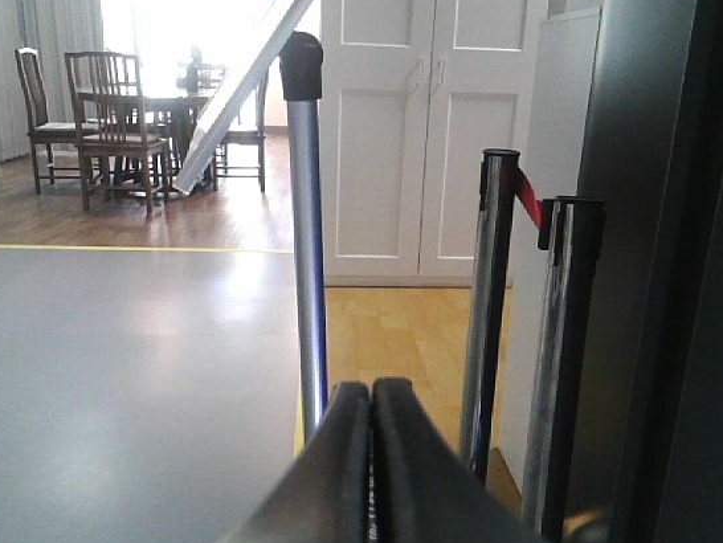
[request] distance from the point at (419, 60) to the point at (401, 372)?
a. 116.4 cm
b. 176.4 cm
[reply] a.
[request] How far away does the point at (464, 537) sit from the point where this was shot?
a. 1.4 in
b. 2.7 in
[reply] b.
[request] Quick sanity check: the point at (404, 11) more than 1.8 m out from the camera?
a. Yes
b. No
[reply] a.
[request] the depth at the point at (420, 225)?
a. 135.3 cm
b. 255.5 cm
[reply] b.
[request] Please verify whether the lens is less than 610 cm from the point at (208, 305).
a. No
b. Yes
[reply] b.
